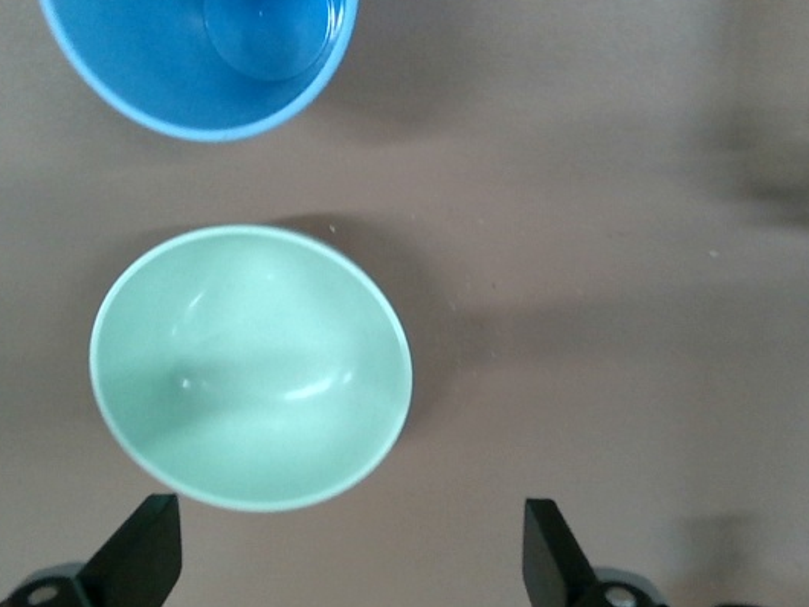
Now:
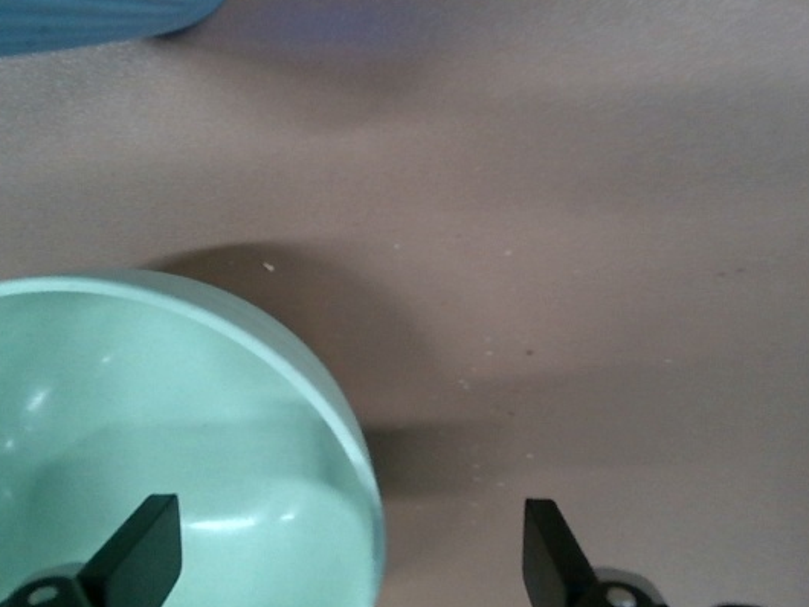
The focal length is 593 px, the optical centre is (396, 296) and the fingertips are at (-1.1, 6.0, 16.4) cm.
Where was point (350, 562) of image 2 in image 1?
[386, 410]
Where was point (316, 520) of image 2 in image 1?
[363, 386]
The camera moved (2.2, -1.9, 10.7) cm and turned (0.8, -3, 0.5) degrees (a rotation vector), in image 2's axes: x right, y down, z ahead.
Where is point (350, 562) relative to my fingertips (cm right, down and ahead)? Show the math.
Match in image 1: (386, 410)
Lens distortion: small
Without the rotation = (386, 410) rotated by (-0.8, 3, -0.5) degrees = (418, 419)
Disparity in y = 419 - 562 = -143 px
Pixels from centre = 419 - 296 = 123 px
Depth = (focal length * move down - pixels from centre * move ahead) / disparity = (593 * (-1.9) - 123 * 10.7) / (-143) = (-1126.7 - 1316.1) / (-143) = -2442.8 / (-143) = 17.1 cm
Right of the camera = (x - centre x) * depth / focal length = (350 - 396) * 17.1 / 593 = -1.3 cm
Down from the camera = (y - centre y) * depth / focal length = (562 - 296) * 17.1 / 593 = 7.7 cm
From the fingertips = (right, down, depth) - fingertips = (-1.3, 7.7, 17.1) - (-1.1, 6.0, 16.4) = (-0.2, 1.7, 0.7) cm
Between the fingers? no
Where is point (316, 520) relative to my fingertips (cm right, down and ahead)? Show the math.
Match in image 1: (363, 386)
Lens distortion: small
Without the rotation = (363, 386) rotated by (-0.8, 3, -0.5) degrees = (395, 394)
Disparity in y = 394 - 520 = -126 px
Pixels from centre = 394 - 296 = 98 px
Depth = (focal length * move down - pixels from centre * move ahead) / disparity = (593 * (-1.9) - 98 * 10.7) / (-126) = (-1126.7 - 1048.6) / (-126) = -2175.3 / (-126) = 17.3 cm
Right of the camera = (x - centre x) * depth / focal length = (316 - 396) * 17.3 / 593 = -2.3 cm
Down from the camera = (y - centre y) * depth / focal length = (520 - 296) * 17.3 / 593 = 6.5 cm
From the fingertips = (right, down, depth) - fingertips = (-2.3, 6.5, 17.3) - (-1.1, 6.0, 16.4) = (-1.2, 0.5, 0.9) cm
Between the fingers? maybe
